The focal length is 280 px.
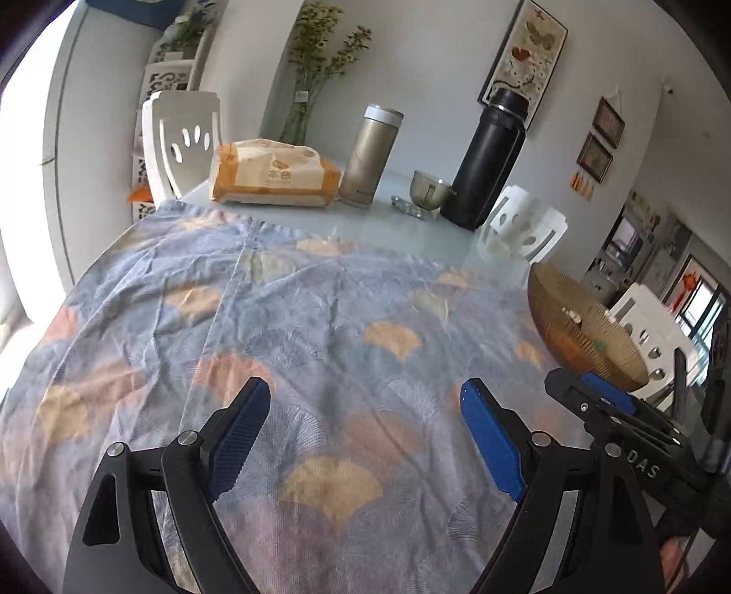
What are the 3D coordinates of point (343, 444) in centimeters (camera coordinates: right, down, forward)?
(-1.1, 8.3, 15.3)

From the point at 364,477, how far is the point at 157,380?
0.455ft

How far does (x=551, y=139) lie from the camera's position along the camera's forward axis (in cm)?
87.7

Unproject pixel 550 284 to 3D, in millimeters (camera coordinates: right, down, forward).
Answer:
(327, -36, 409)

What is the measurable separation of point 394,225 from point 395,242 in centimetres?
8.2

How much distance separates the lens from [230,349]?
0.580ft

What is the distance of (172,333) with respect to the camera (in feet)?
0.547

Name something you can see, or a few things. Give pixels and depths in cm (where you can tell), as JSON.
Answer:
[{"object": "tissue pack", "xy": [274, 172], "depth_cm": 35.7}, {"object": "gold thermos", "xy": [370, 156], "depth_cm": 44.8}, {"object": "tall black flask", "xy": [491, 156], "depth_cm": 53.2}, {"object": "metal cup", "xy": [430, 188], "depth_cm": 60.9}, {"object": "bowl", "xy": [580, 329]}, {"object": "floral cloth", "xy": [320, 297], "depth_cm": 25.4}]

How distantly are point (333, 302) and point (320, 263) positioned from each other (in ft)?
0.194

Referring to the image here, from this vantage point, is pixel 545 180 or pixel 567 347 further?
pixel 545 180

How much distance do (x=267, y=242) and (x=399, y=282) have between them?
0.156 m

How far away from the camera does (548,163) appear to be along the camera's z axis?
3.126 feet

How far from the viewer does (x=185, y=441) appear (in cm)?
6.7

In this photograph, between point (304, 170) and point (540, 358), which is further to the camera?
point (304, 170)

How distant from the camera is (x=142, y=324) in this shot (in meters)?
0.160

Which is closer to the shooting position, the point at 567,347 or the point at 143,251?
the point at 143,251

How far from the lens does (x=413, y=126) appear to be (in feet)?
2.835

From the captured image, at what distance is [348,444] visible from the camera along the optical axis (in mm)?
154
